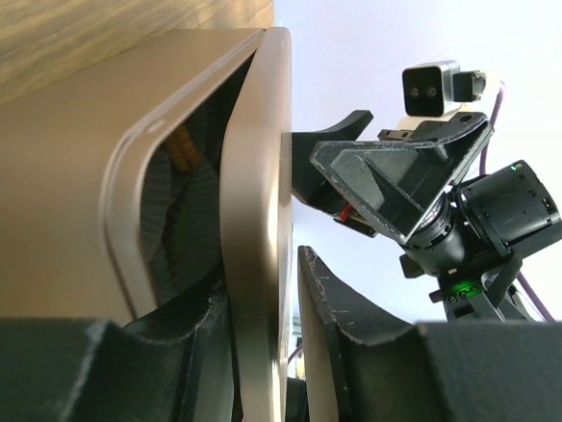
Query: Is the spot at pixel (x=549, y=19) nearer to the point the photo was taken from than the spot at pixel (x=171, y=92)? (Y/N)
Result: N
Query: Give the depth of the spot at pixel (x=271, y=294) relative to the camera.
Result: It's about 10.3 cm away.
Query: I'm trying to figure out if the spot at pixel (x=111, y=133) or the spot at pixel (x=448, y=250) is closer to the camera. Which?
Result: The spot at pixel (x=111, y=133) sits closer.
Query: The spot at pixel (x=259, y=168) and the spot at pixel (x=527, y=115): which one is nearer to the camera?
Result: The spot at pixel (x=259, y=168) is nearer the lens.
Query: How much distance lies between the spot at pixel (x=259, y=168) and the spot at pixel (x=171, y=92), point to point?
Result: The distance is about 5.0 cm.
